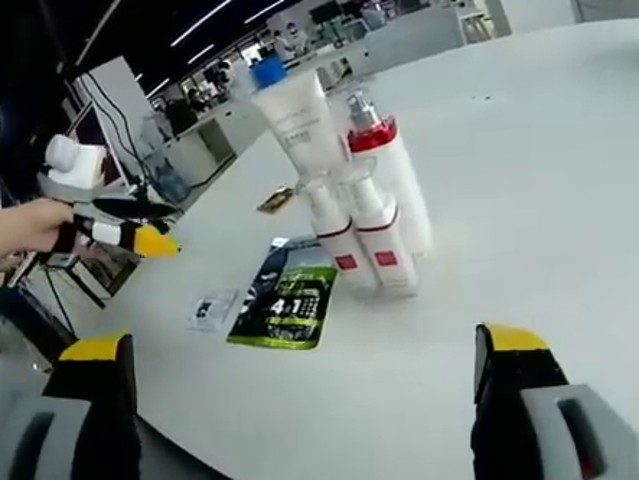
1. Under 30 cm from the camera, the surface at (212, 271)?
No.
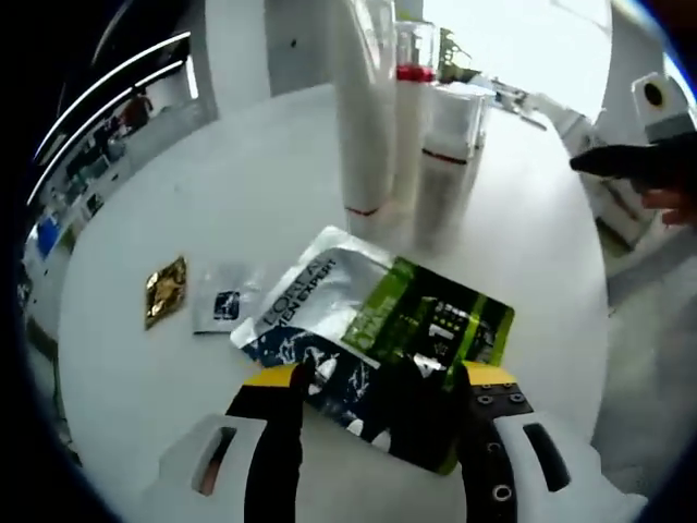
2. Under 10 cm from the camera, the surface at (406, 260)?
No.
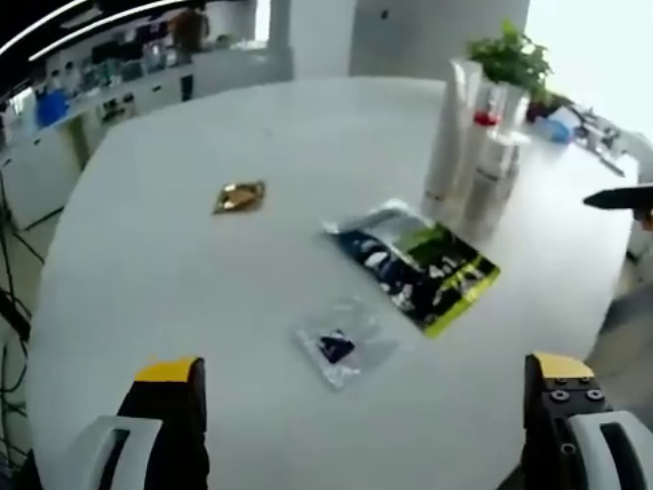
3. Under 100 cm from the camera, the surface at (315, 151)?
Yes.
